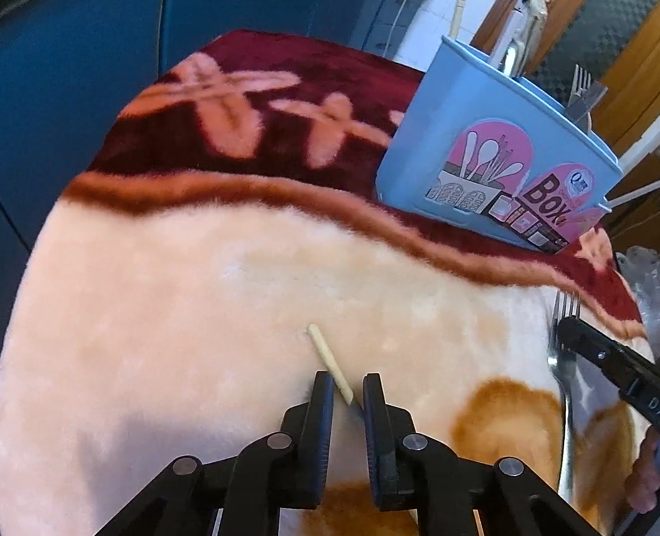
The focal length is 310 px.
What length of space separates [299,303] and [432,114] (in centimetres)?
12.3

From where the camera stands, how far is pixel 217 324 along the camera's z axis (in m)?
0.121

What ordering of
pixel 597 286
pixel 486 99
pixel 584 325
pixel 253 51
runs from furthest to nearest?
pixel 253 51, pixel 597 286, pixel 584 325, pixel 486 99

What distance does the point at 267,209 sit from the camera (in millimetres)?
159

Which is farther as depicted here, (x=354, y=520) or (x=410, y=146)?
(x=410, y=146)

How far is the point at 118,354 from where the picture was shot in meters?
0.102

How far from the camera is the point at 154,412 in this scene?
95 mm

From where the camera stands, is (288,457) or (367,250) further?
(367,250)

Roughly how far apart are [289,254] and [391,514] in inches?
4.96

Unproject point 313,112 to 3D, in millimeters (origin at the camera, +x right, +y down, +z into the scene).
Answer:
(-15, -125, 227)

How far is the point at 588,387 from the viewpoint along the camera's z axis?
15.6 cm

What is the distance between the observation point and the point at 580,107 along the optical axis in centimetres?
14.1

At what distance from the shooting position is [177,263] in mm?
130

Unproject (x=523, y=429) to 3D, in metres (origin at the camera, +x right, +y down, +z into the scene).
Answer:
(0.106, 0.087, 0.128)

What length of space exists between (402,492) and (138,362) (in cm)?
10.7

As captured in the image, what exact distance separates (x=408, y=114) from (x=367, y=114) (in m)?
0.077

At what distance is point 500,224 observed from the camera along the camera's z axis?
0.633 ft

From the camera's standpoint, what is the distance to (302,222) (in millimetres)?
160

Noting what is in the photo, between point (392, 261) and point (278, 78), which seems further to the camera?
point (278, 78)

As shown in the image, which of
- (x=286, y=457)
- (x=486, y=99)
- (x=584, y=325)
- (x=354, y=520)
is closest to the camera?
(x=286, y=457)

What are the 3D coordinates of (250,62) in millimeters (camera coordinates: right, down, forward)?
(-84, -211, 259)

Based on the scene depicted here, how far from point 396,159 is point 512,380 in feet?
0.505

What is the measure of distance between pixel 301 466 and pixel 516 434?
0.127 metres
